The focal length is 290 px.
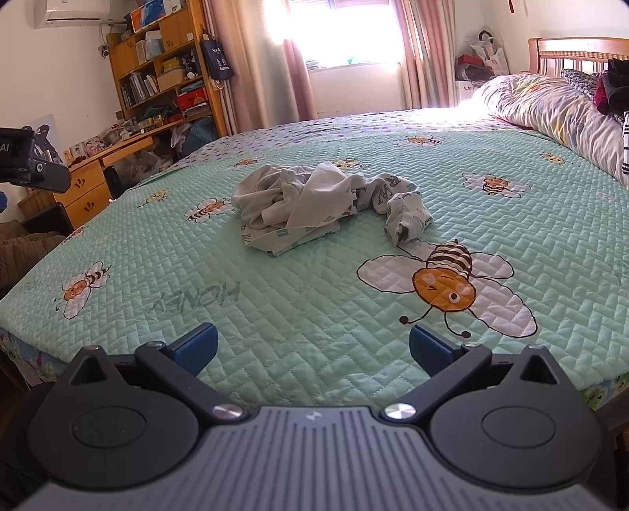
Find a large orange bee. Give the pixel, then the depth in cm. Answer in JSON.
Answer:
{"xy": [446, 285], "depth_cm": 26.8}

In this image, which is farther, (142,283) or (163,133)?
(163,133)

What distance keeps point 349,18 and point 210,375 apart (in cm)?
336.6

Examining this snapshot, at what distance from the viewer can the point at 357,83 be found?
2233 millimetres

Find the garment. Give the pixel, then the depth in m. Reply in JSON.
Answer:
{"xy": [315, 206], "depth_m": 0.383}

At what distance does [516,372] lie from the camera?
6.1cm

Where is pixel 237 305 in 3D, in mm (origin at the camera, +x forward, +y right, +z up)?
(307, -84, -53)

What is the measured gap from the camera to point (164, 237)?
0.508 m

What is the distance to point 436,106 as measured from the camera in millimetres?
2115

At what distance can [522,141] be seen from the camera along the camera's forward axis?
2.296 ft

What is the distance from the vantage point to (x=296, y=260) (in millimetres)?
356

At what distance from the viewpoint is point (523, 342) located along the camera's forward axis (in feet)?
0.627

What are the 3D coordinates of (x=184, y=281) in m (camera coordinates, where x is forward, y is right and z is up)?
(0.365, -0.175, -0.033)

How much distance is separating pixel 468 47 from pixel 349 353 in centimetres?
278.1

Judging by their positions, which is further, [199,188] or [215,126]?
[215,126]

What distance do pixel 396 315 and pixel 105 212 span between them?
3.200ft

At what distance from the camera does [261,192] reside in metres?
0.439

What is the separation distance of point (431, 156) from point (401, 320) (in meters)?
0.536

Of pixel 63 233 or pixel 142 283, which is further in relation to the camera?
pixel 63 233
